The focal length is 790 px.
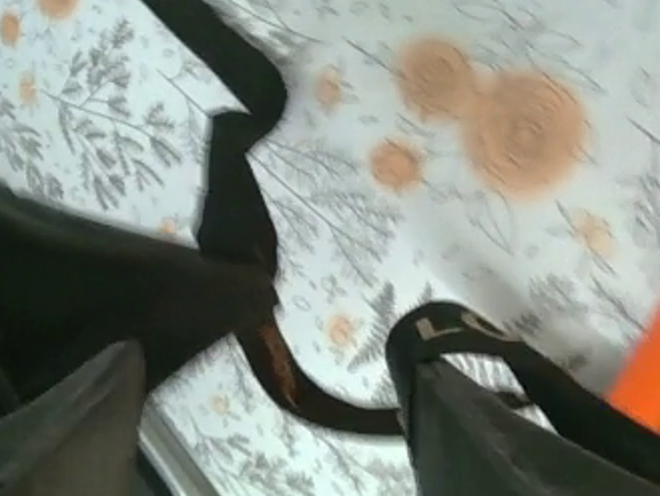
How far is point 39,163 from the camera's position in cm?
47.3

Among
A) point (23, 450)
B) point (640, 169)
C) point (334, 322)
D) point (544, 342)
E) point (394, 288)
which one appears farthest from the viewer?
point (334, 322)

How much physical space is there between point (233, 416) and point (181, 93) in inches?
6.67

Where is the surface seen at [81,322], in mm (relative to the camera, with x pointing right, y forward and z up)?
(-67, 207, -20)

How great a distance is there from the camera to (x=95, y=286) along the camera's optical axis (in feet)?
0.68

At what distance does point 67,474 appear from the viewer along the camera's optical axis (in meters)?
0.10

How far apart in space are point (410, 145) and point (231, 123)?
0.09 m

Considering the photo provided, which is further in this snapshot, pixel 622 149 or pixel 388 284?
pixel 388 284

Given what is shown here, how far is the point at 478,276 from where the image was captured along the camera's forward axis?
0.32 m

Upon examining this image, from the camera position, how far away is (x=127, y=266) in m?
0.21

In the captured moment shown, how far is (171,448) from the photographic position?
449mm

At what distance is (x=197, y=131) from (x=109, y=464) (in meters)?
0.29

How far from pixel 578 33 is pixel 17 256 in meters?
0.20

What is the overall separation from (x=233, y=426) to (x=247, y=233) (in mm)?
202

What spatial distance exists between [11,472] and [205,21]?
322mm

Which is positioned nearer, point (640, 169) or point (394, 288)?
point (640, 169)

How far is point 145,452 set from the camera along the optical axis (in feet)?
1.52

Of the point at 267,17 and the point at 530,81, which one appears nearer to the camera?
the point at 530,81

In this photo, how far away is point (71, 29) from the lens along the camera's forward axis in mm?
434

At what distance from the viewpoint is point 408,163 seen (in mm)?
326

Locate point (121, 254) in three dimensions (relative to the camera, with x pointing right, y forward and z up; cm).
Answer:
(-5.6, 20.7, -0.2)

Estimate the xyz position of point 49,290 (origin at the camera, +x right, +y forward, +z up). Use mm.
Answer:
(-73, 200, -11)

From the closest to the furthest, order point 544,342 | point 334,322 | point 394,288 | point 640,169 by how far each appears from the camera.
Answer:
point 640,169, point 544,342, point 394,288, point 334,322
